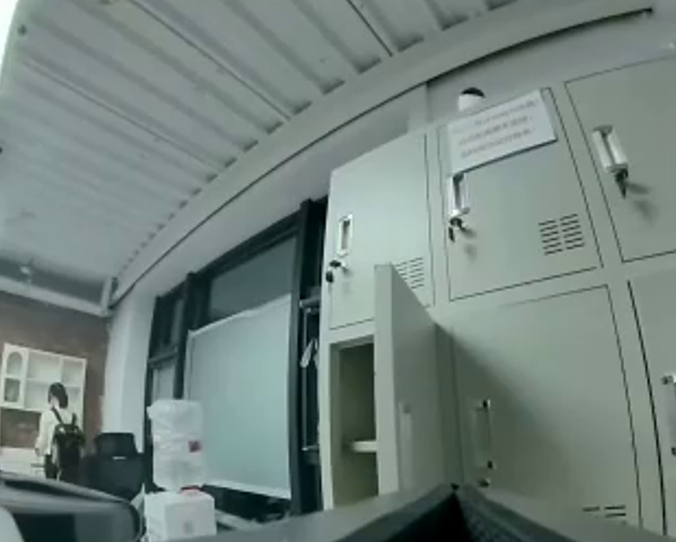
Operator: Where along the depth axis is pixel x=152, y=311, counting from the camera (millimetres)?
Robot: around 3951 millimetres
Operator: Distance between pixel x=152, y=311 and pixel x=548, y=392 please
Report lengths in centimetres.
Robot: around 436.6 centimetres
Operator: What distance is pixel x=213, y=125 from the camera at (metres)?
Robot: around 2.211 metres
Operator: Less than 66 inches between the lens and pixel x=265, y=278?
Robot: no
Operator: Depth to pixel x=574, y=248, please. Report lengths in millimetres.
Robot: around 424 millimetres
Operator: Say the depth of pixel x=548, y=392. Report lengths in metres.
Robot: around 0.379 metres
